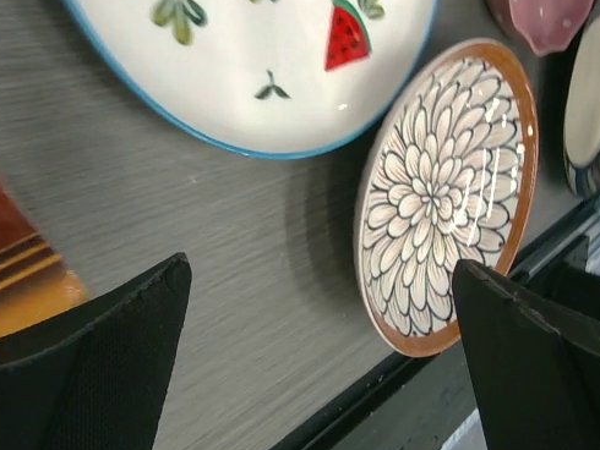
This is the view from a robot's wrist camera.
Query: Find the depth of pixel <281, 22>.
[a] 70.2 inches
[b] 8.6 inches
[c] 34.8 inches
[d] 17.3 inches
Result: [b]
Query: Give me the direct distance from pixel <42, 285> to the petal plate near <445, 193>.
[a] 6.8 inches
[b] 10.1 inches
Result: [b]
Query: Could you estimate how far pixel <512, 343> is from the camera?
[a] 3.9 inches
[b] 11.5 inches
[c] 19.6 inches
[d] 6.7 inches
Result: [a]
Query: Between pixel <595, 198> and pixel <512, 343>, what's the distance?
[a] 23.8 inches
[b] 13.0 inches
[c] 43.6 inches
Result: [a]
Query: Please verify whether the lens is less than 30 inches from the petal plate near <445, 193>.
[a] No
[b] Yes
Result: [b]
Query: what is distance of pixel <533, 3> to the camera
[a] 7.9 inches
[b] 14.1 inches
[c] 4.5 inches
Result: [b]
